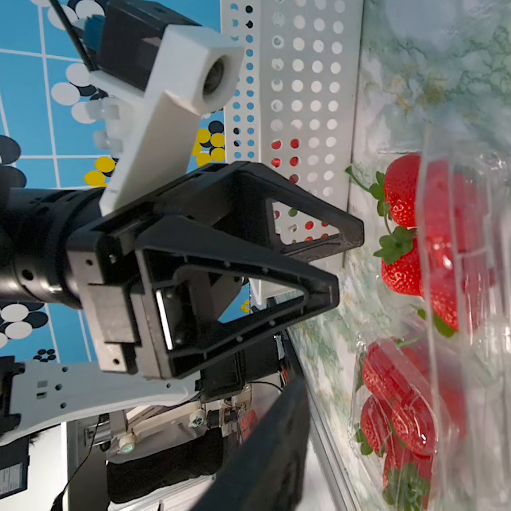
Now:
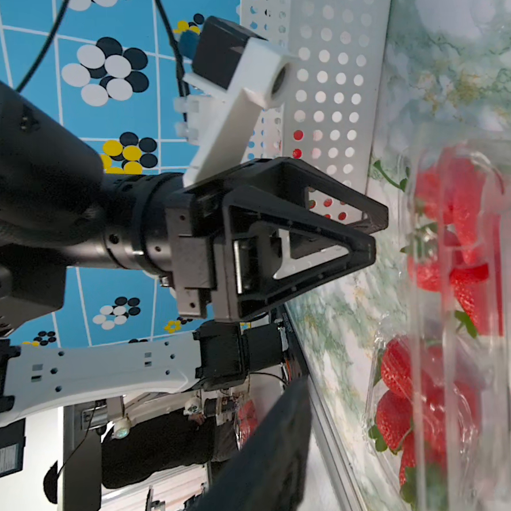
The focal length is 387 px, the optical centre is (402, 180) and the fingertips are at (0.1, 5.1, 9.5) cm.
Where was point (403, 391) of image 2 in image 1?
[382, 393]
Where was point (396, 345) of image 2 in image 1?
[376, 348]
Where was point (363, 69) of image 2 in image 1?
[338, 77]
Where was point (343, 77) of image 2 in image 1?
[319, 85]
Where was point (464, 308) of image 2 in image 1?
[437, 308]
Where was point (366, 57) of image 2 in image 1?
[341, 65]
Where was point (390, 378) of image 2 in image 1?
[371, 381]
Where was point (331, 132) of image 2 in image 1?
[309, 140]
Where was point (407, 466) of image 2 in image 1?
[390, 469]
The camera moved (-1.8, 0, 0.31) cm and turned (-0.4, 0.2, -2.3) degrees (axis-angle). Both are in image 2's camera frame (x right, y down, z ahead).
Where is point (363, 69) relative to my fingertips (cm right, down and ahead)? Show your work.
In image 1: (338, 77)
Lens distortion: small
Corrected for the turn = (338, 77) rotated by (0.4, -0.2, 2.3) degrees = (341, 72)
Shift in x = 341 - 363 = -22 px
Pixels from centre = 341 - 402 = -61 px
Depth = (focal length · move right - pixels from centre · move ahead) / shift = (387 · (-1.8) - (-61) · 0.31) / (-22) = (-696.6 - (-18.91)) / (-22) = -677.69 / (-22) = 30.8 cm
Right of the camera ≈ -3.1 cm
Down from the camera ≈ -8.3 cm
From the fingertips = (right, down, depth) - fingertips = (-3.1, -8.3, 30.8) - (0.1, 5.1, 9.5) = (-3.2, -13.4, 21.3) cm
Would the fingertips close on that exact spot? no
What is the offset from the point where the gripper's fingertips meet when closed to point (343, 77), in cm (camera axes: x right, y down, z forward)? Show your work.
In image 1: (319, 85)
Lens distortion: small
Corrected for the turn = (319, 85) rotated by (0.4, -0.2, 2.3) degrees = (321, 79)
Shift in x = 321 - 343 = -22 px
Pixels from centre = 321 - 402 = -81 px
Depth = (focal length · move right - pixels from centre · move ahead) / shift = (387 · (-1.8) - (-81) · 0.31) / (-22) = (-696.6 - (-25.11)) / (-22) = -671.49 / (-22) = 30.5 cm
Right of the camera ≈ -4.6 cm
Down from the camera ≈ -7.6 cm
From the fingertips = (right, down, depth) - fingertips = (-4.6, -7.6, 30.5) - (0.1, 5.1, 9.5) = (-4.7, -12.7, 21.0) cm
Would the fingertips close on that exact spot? no
